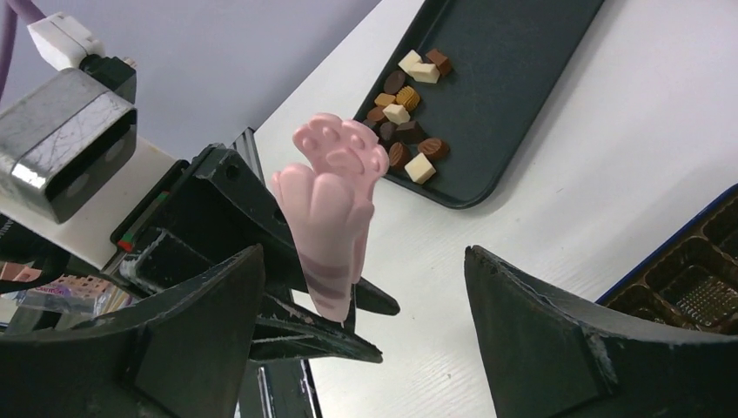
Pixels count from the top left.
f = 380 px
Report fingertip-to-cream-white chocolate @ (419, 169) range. 28.6 cm
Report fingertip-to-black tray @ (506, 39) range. 39.7 cm
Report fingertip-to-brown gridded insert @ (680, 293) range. 24.4 cm
